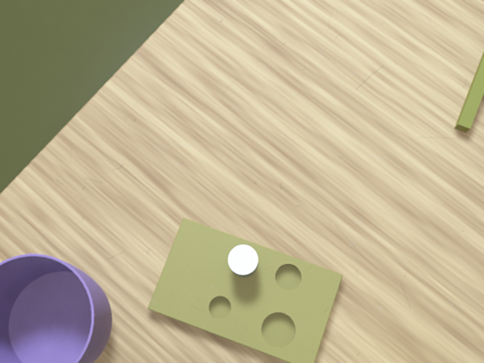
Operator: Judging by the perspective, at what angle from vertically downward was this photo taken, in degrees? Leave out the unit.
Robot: 14
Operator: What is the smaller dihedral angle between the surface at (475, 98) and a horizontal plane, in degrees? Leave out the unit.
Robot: 0
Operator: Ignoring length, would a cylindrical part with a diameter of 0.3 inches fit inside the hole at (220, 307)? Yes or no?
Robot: yes
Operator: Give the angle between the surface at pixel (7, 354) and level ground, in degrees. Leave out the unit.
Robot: 84
